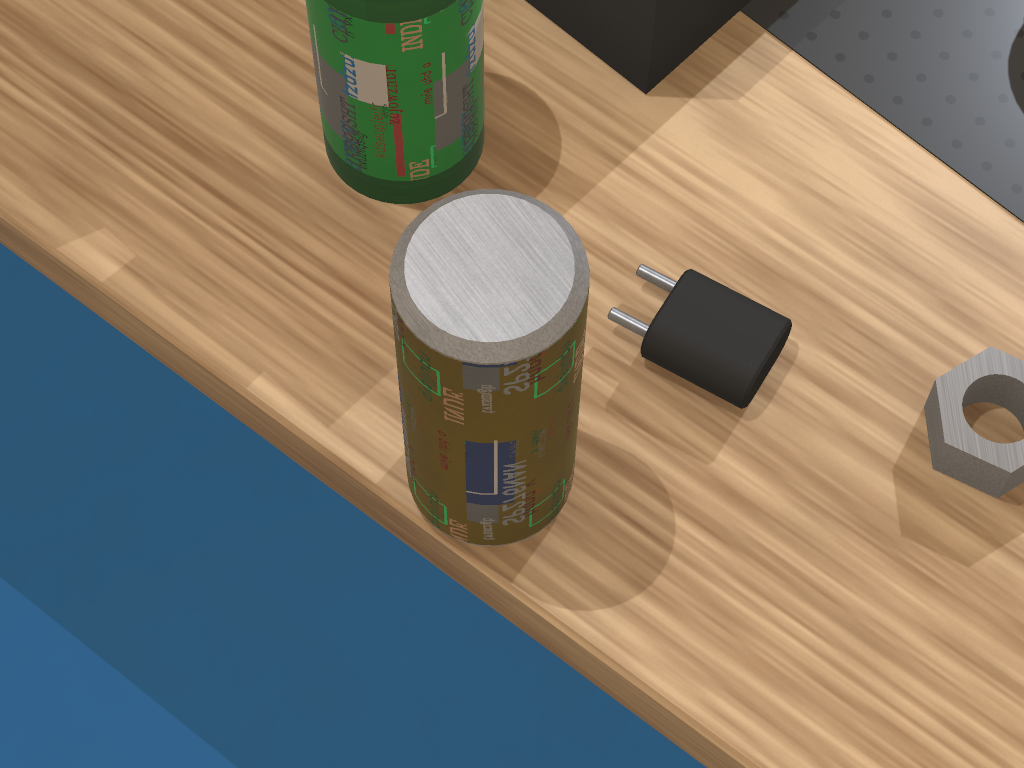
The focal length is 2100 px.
| the plug at (710, 335) distance from lens | 672 millimeters |
| line length the can at (489, 362) to the nut at (959, 439) | 185 millimeters |
| distance between the plug at (710, 335) and the spot at (302, 349) | 134 millimeters |
| z offset the spot at (302, 349) from the spot at (495, 379) | 139 millimeters |
